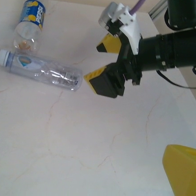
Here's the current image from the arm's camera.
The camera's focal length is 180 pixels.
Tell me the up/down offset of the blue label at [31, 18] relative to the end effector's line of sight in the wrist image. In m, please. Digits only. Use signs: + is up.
+0.045
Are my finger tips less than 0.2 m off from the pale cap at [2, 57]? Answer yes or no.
No.
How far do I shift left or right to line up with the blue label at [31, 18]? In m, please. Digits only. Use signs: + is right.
-0.096
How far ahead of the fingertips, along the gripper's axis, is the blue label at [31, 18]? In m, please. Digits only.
0.352
